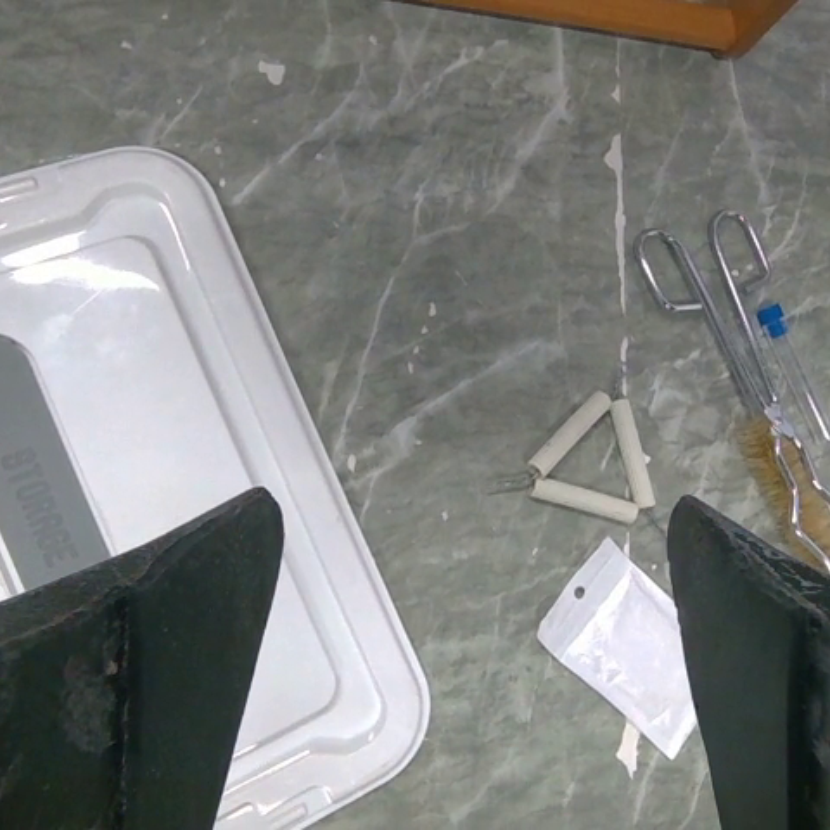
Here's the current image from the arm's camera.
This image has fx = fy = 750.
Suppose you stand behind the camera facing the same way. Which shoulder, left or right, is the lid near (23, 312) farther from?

Right.

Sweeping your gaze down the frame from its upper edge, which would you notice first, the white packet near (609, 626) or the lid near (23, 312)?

The lid.

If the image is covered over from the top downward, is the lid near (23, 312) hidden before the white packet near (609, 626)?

Yes.

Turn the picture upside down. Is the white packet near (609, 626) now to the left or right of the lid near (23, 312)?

Left.

